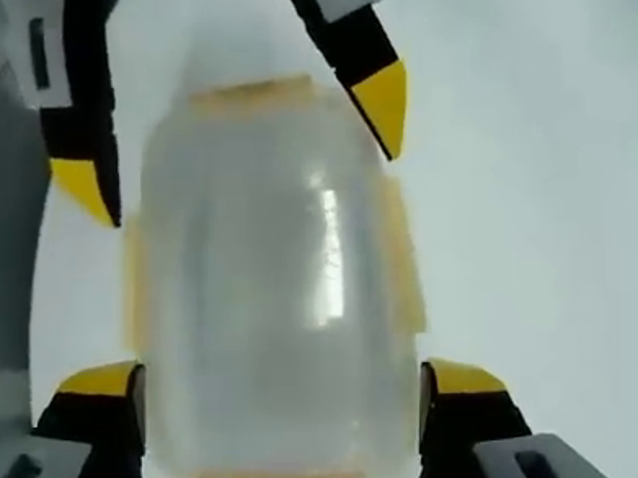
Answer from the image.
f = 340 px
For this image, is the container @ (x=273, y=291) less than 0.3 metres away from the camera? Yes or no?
Yes

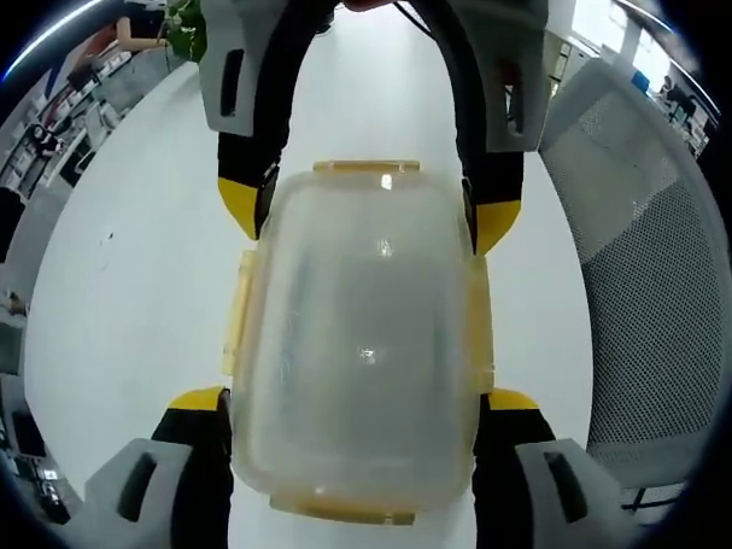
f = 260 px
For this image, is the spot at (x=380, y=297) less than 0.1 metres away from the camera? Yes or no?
No

